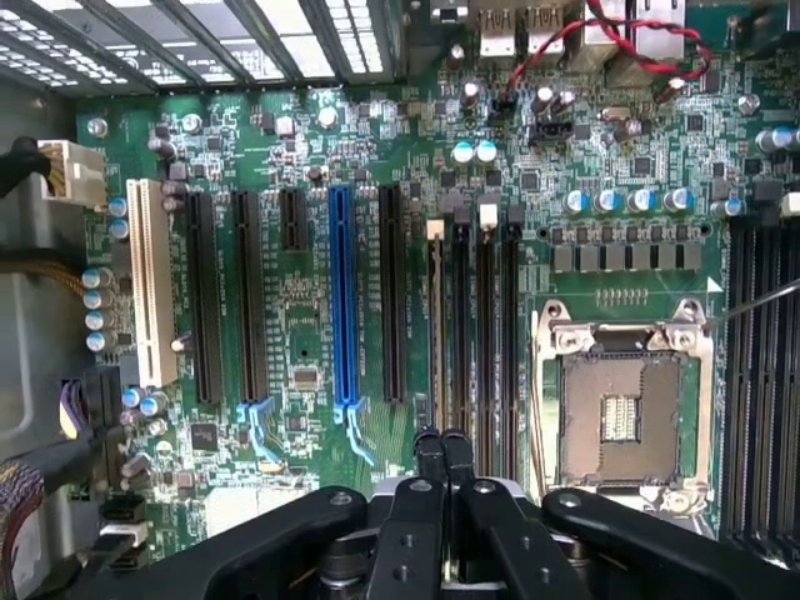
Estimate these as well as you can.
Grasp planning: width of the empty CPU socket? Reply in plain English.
4.8cm
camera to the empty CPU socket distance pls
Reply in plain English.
Roughly 20.9cm from the viewpoint.
